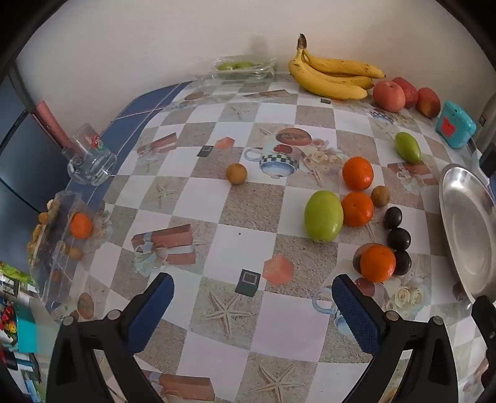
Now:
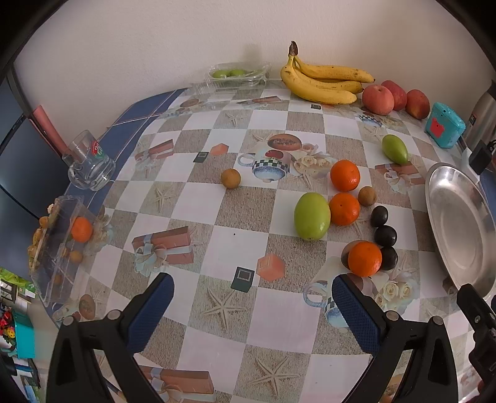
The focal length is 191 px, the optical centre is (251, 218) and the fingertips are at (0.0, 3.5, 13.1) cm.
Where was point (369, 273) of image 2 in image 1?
[383, 278]
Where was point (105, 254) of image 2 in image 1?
[104, 251]
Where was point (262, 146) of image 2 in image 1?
[269, 140]
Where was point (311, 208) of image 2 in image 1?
[324, 207]
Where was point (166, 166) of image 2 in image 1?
[168, 160]
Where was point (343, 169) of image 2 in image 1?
[357, 166]
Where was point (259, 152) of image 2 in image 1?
[267, 147]
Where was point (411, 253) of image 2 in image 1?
[424, 257]
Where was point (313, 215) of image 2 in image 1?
[325, 215]
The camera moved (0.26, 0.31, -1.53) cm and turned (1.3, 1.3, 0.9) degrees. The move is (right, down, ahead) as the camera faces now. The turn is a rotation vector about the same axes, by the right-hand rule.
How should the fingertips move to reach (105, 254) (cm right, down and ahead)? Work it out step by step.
In image 1: (104, 251)
Lens distortion: too large to triangulate
Depth: about 23.4 cm
Right of the camera: about -23.2 cm
Down from the camera: about 5.7 cm
From the fingertips = (right, down, depth) - fingertips = (-23.2, 5.7, 23.4) - (0.0, 3.5, 13.1) = (-23.2, 2.2, 10.3) cm
Would the fingertips close on that exact spot? no
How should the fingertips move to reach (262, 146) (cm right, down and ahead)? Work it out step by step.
In image 1: (269, 140)
Lens distortion: small
With the camera's turn undone = (269, 140) rotated by (-1.3, -1.3, -0.9) degrees = (263, 145)
Parallax in x = 263 - 262 = 1 px, too small to triangulate
Depth: about 28.5 cm
Right of the camera: about 1.7 cm
Down from the camera: about -11.3 cm
From the fingertips = (right, down, depth) - fingertips = (1.7, -11.3, 28.5) - (0.0, 3.5, 13.1) = (1.7, -14.8, 15.4) cm
Would the fingertips close on that exact spot? no
